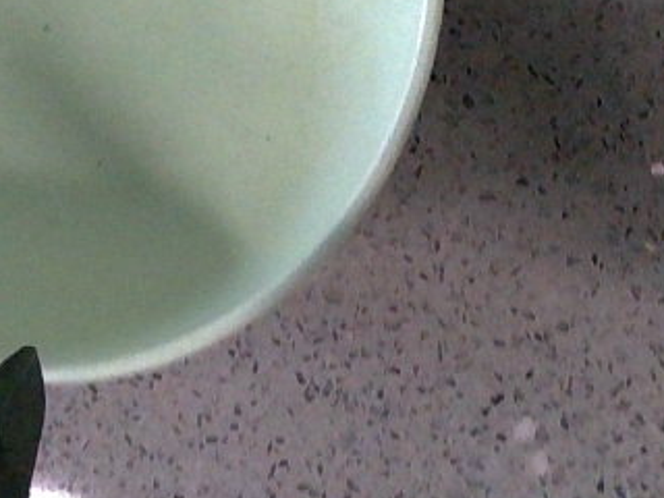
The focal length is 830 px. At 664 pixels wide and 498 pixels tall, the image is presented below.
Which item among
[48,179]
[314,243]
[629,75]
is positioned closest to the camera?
[314,243]

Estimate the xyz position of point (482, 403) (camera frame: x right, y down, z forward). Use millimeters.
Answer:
(32, 33, 181)

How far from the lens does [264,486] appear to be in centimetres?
19.0

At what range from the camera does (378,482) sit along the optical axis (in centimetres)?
18.6

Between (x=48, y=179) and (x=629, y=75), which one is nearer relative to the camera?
(x=629, y=75)

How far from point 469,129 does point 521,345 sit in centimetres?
4.7

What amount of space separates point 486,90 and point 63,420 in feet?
0.41

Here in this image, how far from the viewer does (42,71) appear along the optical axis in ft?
0.63

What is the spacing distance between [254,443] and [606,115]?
0.10m

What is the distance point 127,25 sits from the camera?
187 millimetres

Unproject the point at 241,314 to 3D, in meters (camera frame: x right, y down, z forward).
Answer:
(-0.014, 0.010, 0.128)

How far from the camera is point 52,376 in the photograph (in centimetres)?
13.5

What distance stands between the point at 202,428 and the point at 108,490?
2.8cm

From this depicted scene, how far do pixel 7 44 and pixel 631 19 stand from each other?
141mm

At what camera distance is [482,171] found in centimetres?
17.8

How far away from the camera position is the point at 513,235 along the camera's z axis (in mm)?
178

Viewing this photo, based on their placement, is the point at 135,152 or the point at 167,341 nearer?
the point at 167,341

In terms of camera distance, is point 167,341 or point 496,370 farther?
point 496,370

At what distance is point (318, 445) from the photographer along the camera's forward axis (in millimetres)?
188

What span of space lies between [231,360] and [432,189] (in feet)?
0.20

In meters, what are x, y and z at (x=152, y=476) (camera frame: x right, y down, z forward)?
(-0.042, 0.053, 0.194)

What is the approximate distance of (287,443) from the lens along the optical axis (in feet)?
0.62

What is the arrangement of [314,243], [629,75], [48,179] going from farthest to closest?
[48,179] > [629,75] > [314,243]
